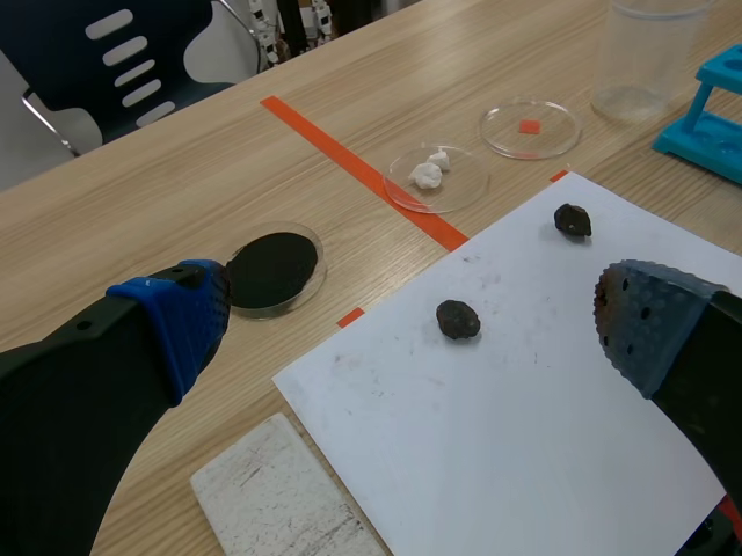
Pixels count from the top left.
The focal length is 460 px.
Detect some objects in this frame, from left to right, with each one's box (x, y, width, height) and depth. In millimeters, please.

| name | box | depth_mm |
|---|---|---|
| dark blue chair | [0, 0, 231, 156] | 1058 |
| clear petri dish | [226, 222, 101, 98] | 359 |
| black powder | [226, 232, 92, 77] | 358 |
| white paper sheet | [275, 174, 467, 382] | 271 |
| clear petri dish | [385, 144, 104, 69] | 402 |
| white crumpled piece | [409, 162, 33, 28] | 393 |
| white crumpled piece | [428, 147, 23, 26] | 406 |
| black rock | [436, 300, 45, 39] | 294 |
| clear petri dish | [480, 98, 102, 62] | 439 |
| black rock | [554, 204, 37, 33] | 337 |
| clear plastic cup | [592, 0, 121, 120] | 375 |
| blue test tube rack | [654, 44, 88, 141] | 375 |

